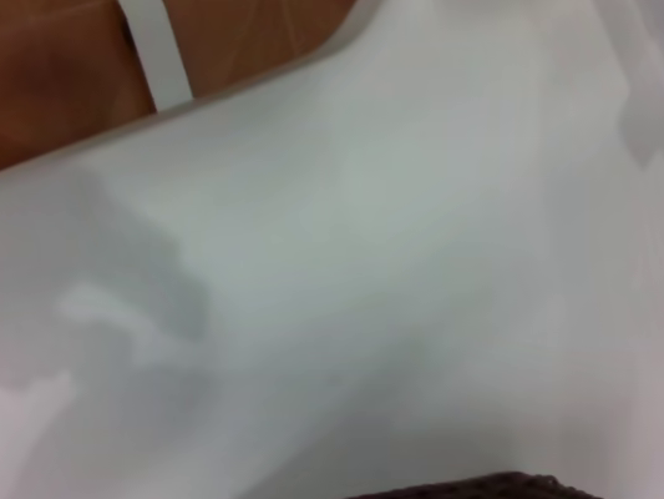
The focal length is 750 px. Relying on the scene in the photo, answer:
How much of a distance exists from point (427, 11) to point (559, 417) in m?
0.232

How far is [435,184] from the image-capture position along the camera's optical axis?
1.065 feet

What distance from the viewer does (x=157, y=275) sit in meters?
0.244

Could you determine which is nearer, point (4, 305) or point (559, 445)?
point (4, 305)

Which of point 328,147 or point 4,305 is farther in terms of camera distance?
point 328,147

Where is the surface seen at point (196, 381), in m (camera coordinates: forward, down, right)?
(0.260, 0.045, -0.047)

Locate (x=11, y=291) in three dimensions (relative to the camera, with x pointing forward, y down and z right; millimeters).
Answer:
(215, 12, -91)

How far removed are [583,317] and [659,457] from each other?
13.8 centimetres

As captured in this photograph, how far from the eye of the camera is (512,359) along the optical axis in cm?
38.0

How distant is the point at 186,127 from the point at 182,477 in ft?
0.393

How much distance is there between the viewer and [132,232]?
23.6 cm

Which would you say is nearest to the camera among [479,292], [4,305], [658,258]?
[4,305]

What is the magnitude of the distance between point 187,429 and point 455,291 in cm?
14.1

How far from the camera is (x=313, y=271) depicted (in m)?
0.287

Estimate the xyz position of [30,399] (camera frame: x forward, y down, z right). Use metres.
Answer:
(0.223, 0.044, -0.089)

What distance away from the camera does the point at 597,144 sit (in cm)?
40.3

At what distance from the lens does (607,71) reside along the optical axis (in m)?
0.399

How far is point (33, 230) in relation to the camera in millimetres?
216

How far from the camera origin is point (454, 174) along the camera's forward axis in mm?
331

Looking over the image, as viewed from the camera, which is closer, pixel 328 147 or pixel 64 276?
pixel 64 276

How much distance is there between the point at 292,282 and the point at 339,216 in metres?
0.032

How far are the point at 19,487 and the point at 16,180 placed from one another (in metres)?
0.091

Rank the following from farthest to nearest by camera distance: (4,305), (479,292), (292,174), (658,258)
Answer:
(658,258), (479,292), (292,174), (4,305)
